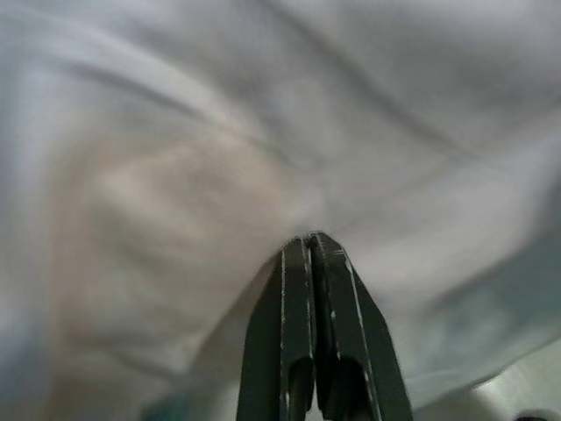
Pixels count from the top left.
How far is the point at (274, 124) from me, looking through this camera? Use a full sentence.
Answer:
Looking through the camera, the point at (274, 124) is about 0.088m away.
Measure the straight-line distance from the point at (362, 356) to the point at (202, 60). Use a full sentence.
Answer:
Taking depth into account, the point at (362, 356) and the point at (202, 60) are 0.068m apart.
In this image, which is closer: the point at (282, 307) or the point at (347, 220)? Use a full sentence.
Answer:
The point at (282, 307) and the point at (347, 220) differ in depth, and the closer of them is the point at (282, 307).
How far from the camera would you say the point at (358, 61) is? Use a full sentence.
Answer:
The point at (358, 61) is at a depth of 0.079m.
How much distance separates the camera from the point at (407, 60)? Use a full sentence.
Answer:
The camera is separated from the point at (407, 60) by 0.080m.
Find the distance between the point at (362, 356) and the camera. Use a full sentence.
Answer:
The point at (362, 356) has a depth from the camera of 0.066m.
what is distance of the point at (202, 60) to the camera
Use a full sentence.
Answer:
As far as I can tell, the point at (202, 60) is 0.076m from the camera.
